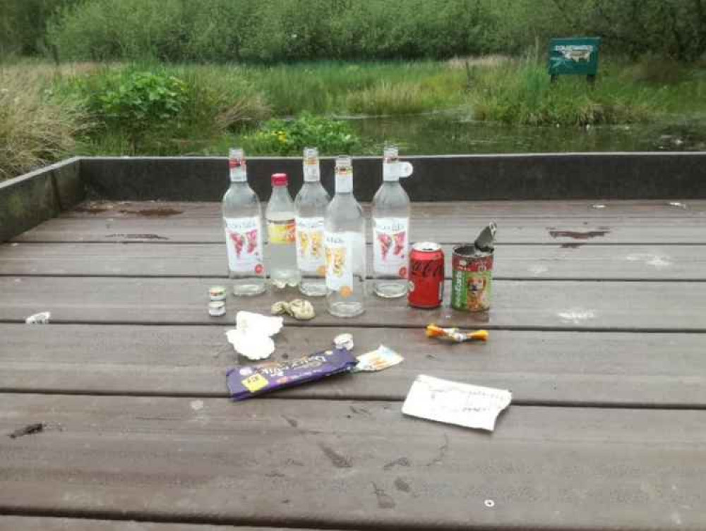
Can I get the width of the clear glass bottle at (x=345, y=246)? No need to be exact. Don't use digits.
seven centimetres
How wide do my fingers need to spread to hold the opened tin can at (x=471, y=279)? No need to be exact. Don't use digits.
eight centimetres
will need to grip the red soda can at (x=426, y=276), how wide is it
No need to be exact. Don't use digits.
six centimetres
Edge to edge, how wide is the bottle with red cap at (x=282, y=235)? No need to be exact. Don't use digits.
five centimetres
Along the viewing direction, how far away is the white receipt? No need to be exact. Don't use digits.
one hundred fifty-six centimetres
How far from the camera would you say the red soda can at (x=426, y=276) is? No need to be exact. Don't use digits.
one hundred eighty-six centimetres
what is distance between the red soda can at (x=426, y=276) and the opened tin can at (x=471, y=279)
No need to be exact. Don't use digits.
eight centimetres
